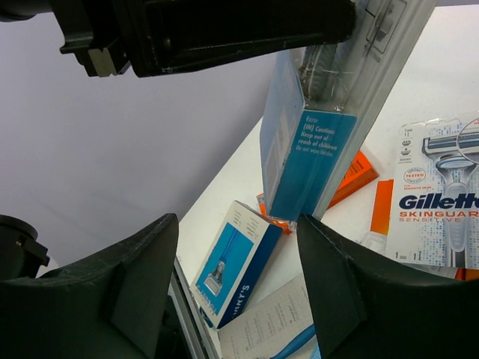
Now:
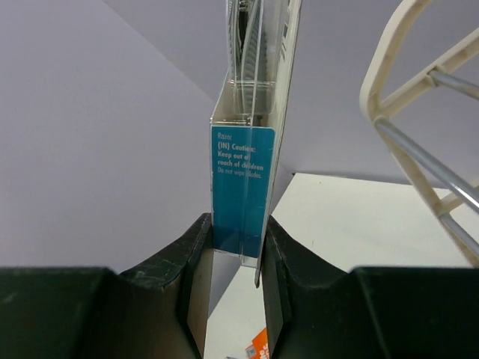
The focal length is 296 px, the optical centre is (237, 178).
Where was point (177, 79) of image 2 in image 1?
out of view
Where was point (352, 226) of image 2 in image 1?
[412, 64]
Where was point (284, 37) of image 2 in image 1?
moved
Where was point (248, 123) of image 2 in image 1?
moved
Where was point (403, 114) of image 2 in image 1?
out of view
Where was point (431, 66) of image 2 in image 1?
out of view
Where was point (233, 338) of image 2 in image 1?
[243, 188]
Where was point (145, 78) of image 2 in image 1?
out of view
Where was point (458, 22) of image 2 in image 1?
out of view
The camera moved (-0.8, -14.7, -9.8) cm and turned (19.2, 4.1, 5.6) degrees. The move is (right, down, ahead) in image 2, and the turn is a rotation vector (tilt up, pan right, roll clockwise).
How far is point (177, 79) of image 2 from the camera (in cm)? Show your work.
Same point in image 1: out of view, so can't triangulate
Estimated depth ≈ 73.5 cm
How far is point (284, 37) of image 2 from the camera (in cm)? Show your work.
Same point in image 1: it moved, so can't triangulate
Estimated depth ≈ 9.0 cm
